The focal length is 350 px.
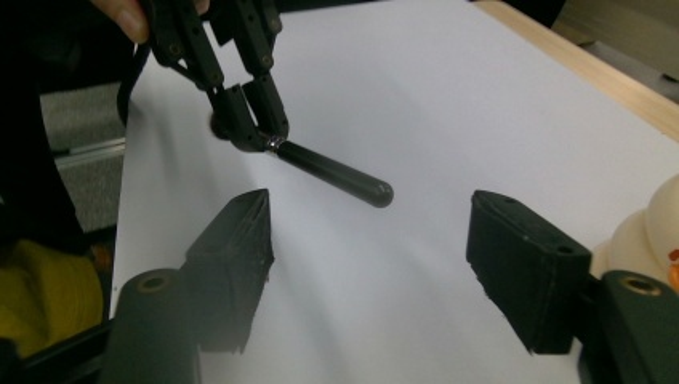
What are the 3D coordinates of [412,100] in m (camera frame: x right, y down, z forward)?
(0.079, -0.097, 0.372)

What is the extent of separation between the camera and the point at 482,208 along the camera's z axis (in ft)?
0.29

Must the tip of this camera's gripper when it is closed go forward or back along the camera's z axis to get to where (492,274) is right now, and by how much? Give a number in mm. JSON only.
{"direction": "back", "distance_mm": 25}

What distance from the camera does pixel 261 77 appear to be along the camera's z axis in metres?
0.20

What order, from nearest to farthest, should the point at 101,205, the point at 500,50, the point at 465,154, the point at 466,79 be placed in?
the point at 465,154 < the point at 466,79 < the point at 500,50 < the point at 101,205

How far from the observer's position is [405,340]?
20.9cm

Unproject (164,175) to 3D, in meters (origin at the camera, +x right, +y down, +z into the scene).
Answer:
(-0.151, -0.013, 0.299)

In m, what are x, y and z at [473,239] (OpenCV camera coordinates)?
(0.037, 0.013, 0.095)

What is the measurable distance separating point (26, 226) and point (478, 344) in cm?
43.2

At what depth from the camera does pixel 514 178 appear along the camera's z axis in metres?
0.30

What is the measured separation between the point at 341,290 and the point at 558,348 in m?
0.17

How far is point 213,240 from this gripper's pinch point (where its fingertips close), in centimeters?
5.3

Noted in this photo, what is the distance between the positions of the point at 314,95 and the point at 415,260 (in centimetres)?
21.8

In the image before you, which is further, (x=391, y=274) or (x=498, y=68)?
(x=498, y=68)

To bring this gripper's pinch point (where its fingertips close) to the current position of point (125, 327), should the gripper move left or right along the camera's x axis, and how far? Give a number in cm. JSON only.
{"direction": "left", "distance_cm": 4.2}

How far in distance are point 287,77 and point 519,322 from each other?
0.38 m

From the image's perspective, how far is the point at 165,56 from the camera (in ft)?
0.55

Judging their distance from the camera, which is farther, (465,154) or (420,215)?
(465,154)

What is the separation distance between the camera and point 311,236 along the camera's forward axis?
0.847ft

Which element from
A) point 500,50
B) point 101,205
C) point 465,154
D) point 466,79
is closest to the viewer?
point 465,154

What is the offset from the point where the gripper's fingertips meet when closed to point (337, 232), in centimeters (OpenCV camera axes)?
(-1.0, 2.5, 14.8)

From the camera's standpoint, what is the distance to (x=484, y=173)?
0.991 feet

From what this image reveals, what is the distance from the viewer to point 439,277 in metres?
0.24

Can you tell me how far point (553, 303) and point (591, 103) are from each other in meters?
0.40

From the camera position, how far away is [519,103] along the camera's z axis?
371 millimetres

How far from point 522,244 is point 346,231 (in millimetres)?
190

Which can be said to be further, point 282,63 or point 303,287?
point 282,63
